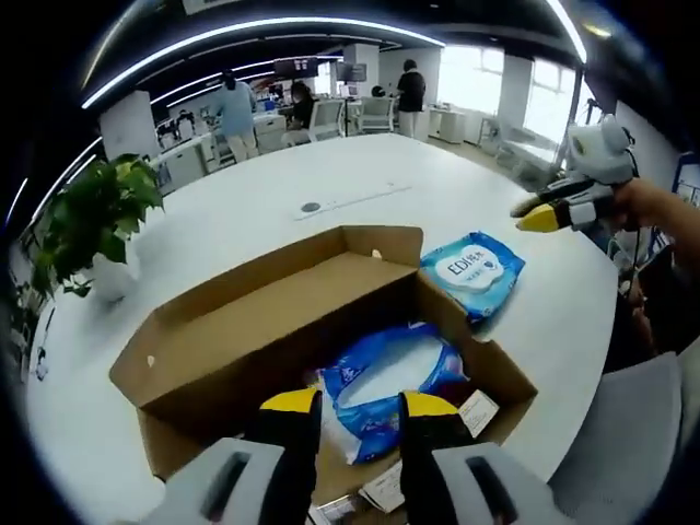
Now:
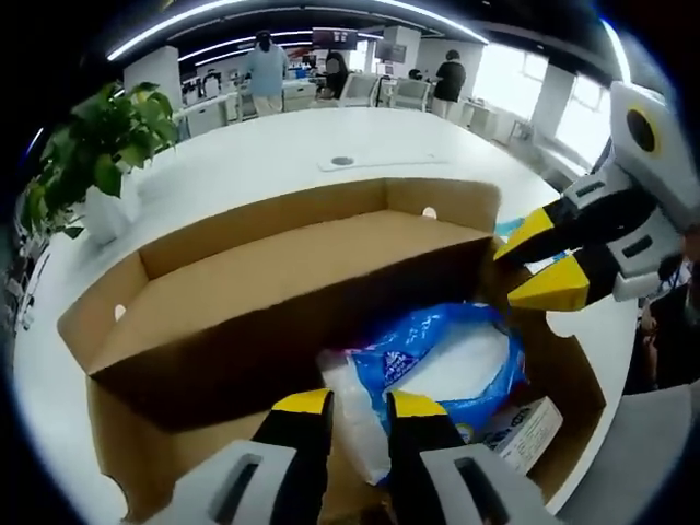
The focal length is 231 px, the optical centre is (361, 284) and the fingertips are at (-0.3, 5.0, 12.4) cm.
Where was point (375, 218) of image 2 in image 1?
[338, 262]
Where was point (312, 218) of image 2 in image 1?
[288, 270]
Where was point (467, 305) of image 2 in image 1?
[410, 325]
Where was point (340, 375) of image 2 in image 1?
[317, 386]
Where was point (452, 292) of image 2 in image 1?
[396, 317]
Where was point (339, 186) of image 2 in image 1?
[306, 240]
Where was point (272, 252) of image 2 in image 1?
[261, 305]
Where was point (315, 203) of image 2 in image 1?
[289, 258]
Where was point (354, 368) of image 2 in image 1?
[323, 381]
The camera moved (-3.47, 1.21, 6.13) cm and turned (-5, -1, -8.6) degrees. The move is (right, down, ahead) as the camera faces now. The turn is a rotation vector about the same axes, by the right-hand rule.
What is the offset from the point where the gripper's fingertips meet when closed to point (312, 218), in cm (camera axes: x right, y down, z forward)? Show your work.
In image 1: (288, 270)
Lens distortion: too large to triangulate
Estimated depth: about 23.4 cm
Right of the camera: about -5.2 cm
Down from the camera: about -7.0 cm
From the fingertips = (right, down, depth) - fingertips = (-5.2, -7.0, 23.4) - (-0.3, 5.0, 12.4) = (-4.9, -12.0, 11.0) cm
Would closing now pinch that exact spot? no
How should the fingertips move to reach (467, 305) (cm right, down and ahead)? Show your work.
In image 1: (410, 325)
Lens distortion: too large to triangulate
Estimated depth: about 14.2 cm
Right of the camera: about 7.1 cm
Down from the camera: about 1.4 cm
From the fingertips = (right, down, depth) - fingertips = (7.1, 1.4, 14.2) - (-0.3, 5.0, 12.4) = (7.4, -3.6, 1.8) cm
Would closing now pinch that exact spot? no
